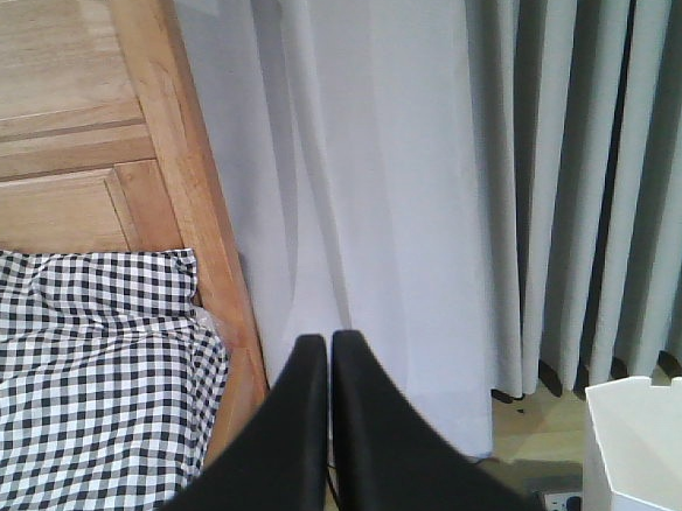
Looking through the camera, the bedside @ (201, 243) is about 876 mm away.
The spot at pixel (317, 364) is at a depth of 102 mm.
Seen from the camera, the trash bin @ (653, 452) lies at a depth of 787 mm.
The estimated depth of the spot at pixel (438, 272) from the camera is 999 mm.
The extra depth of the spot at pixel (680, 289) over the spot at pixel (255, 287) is 256 mm.
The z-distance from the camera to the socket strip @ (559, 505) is 1109 mm.
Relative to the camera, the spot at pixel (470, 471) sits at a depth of 72 mm.
